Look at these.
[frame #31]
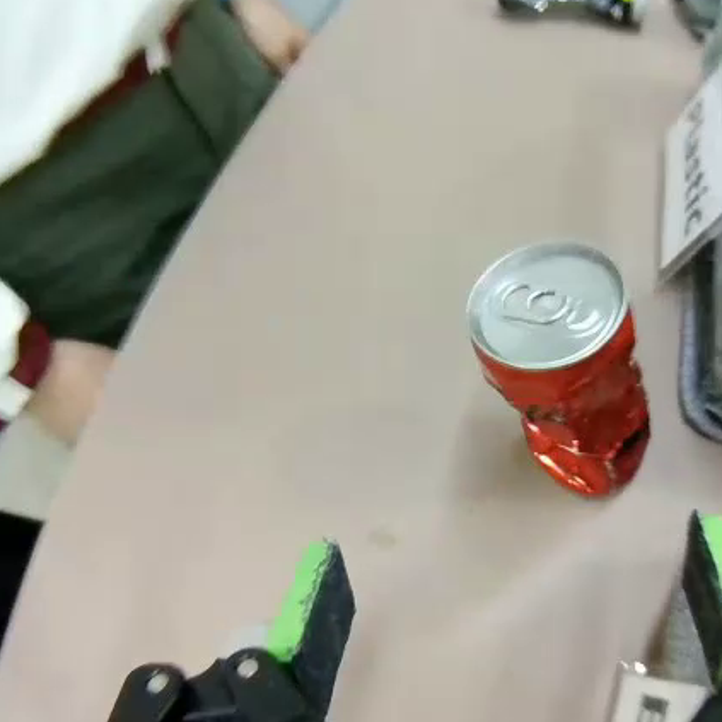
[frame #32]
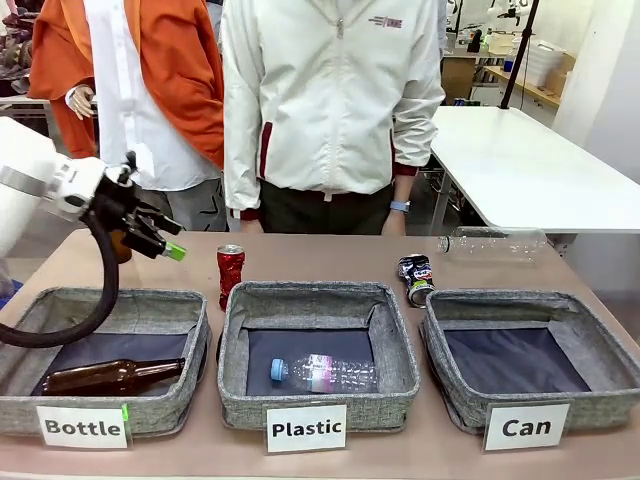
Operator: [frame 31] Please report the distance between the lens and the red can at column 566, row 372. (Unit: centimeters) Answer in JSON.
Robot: {"estimate_cm": 17.5}
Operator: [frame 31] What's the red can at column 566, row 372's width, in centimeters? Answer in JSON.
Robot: {"estimate_cm": 4.5}
